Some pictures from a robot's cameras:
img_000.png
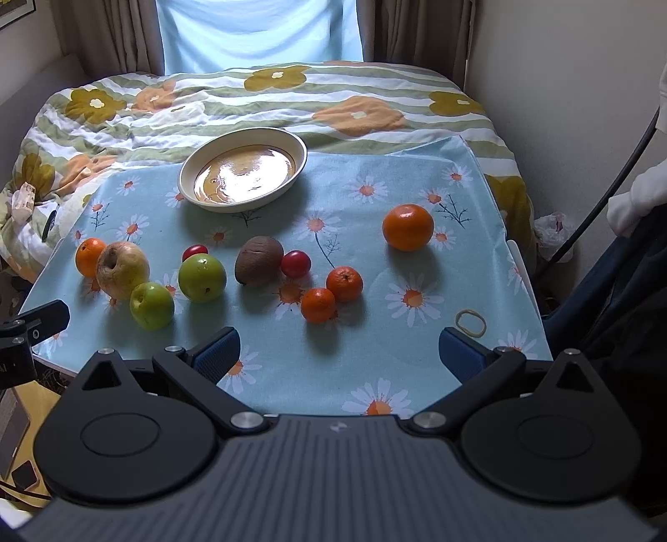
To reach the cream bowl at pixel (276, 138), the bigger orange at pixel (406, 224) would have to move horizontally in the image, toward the left.
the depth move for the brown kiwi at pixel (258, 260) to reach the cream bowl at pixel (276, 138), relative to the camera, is farther
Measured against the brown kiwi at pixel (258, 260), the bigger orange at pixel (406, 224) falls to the right in the image.
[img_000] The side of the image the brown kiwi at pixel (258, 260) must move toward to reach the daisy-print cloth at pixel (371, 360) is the right.
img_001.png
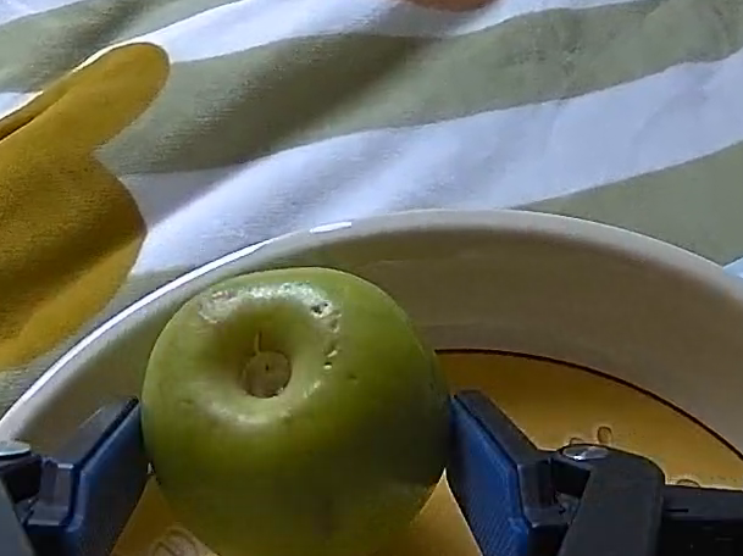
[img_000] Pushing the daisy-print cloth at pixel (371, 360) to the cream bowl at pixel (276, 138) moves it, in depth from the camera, farther
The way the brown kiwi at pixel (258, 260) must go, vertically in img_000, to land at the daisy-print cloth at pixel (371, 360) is down.
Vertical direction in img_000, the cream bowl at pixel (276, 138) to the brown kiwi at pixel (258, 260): down.
